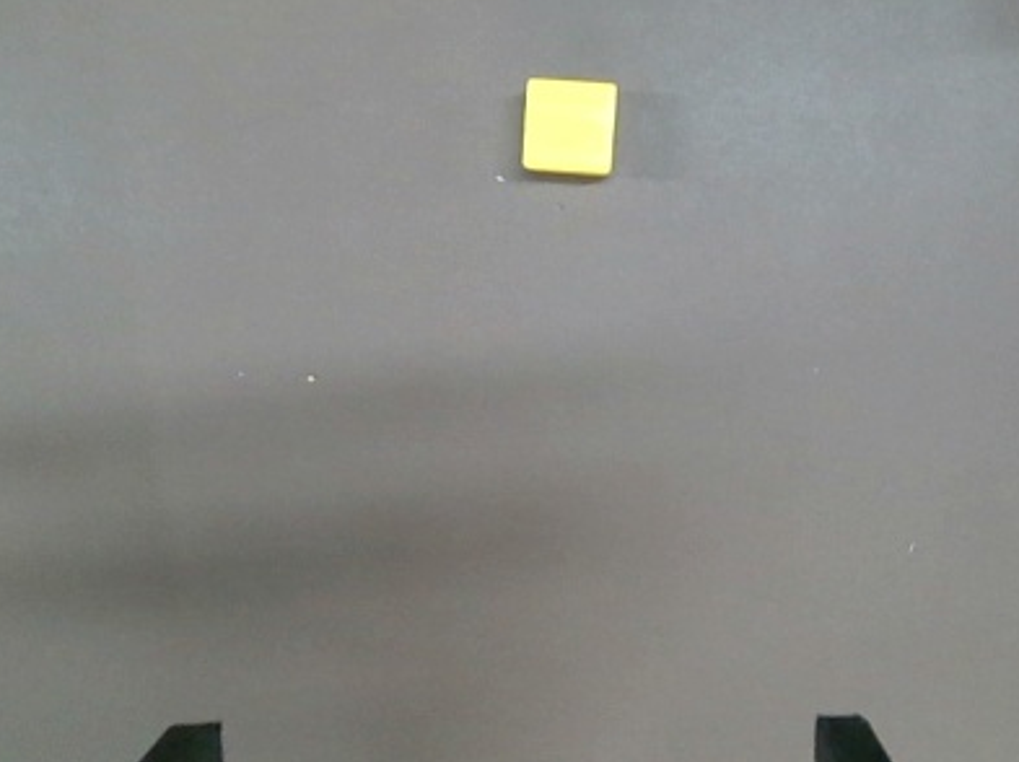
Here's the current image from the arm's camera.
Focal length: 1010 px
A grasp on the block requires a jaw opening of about 2.2 inches.
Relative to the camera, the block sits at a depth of 22.0 inches.
